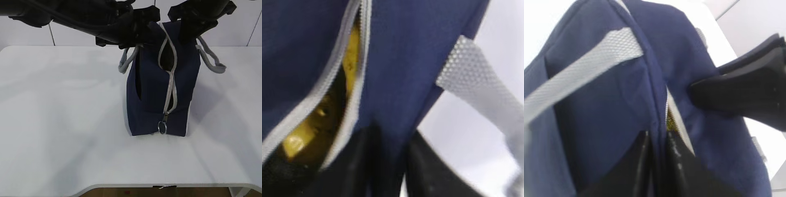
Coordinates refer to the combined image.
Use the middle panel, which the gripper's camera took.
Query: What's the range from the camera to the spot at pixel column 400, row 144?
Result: 10.7 centimeters
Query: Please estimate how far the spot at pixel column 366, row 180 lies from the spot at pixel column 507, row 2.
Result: 29.1 centimeters
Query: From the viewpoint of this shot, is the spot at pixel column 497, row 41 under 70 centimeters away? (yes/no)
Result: yes
